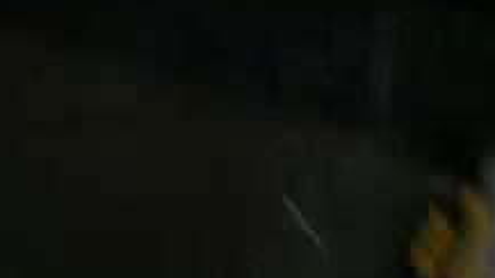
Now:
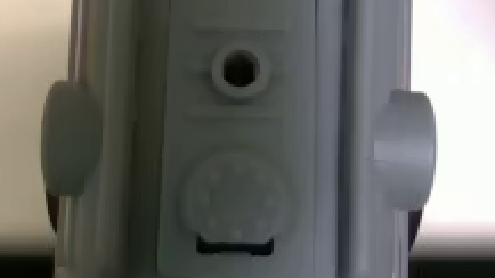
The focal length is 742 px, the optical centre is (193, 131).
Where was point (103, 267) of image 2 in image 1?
moved
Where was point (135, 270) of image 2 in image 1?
moved
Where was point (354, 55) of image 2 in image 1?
out of view
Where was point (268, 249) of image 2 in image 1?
out of view
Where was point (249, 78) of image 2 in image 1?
out of view
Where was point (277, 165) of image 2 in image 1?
out of view
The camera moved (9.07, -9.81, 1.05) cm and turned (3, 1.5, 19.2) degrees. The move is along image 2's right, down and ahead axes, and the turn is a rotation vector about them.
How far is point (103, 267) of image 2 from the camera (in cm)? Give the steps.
Match in image 1: it moved, so can't triangulate
Estimated depth: about 8.2 cm
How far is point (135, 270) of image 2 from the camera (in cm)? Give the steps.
Match in image 1: it moved, so can't triangulate
Estimated depth: about 8.2 cm
